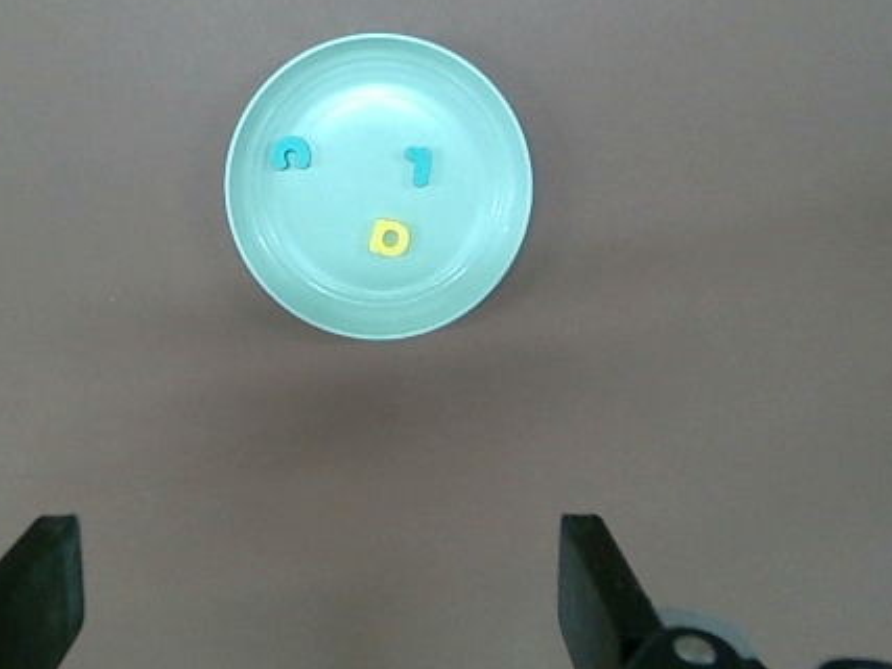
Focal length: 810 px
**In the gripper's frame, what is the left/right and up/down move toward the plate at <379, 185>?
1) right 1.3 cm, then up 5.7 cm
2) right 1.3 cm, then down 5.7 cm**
1

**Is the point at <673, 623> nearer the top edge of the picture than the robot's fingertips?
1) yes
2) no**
2

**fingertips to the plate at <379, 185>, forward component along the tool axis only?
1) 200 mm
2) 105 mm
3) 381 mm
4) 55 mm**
3

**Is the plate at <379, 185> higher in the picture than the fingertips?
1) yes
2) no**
1

